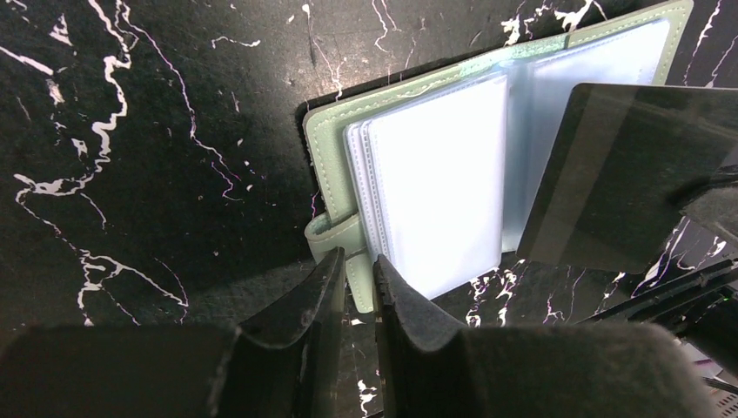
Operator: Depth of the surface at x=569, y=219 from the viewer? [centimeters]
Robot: 15.5 cm
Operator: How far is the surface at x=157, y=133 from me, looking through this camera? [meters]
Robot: 0.110 m
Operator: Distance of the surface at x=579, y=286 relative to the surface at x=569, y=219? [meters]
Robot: 0.132 m
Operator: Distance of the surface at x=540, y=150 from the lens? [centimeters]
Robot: 15.6 cm
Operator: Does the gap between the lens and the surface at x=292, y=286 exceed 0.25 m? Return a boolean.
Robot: False
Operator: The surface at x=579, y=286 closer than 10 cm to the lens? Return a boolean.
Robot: False
